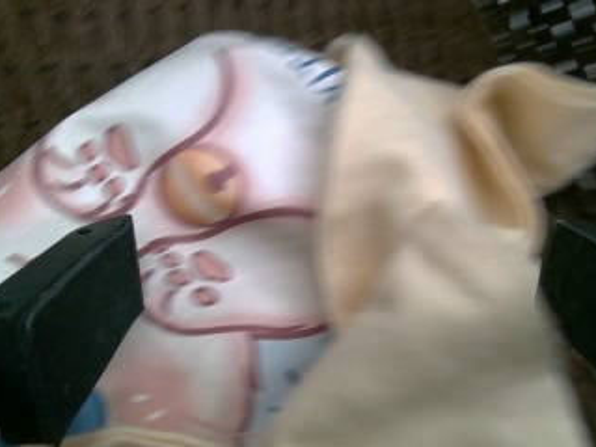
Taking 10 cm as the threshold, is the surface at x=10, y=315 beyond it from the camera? nope
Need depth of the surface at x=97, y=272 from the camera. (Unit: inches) 3.1
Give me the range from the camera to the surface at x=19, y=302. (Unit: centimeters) 6.3
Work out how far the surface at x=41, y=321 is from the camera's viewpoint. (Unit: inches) 2.5
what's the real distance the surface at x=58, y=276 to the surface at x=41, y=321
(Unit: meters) 0.009
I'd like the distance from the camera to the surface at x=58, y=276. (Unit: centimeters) 7.0
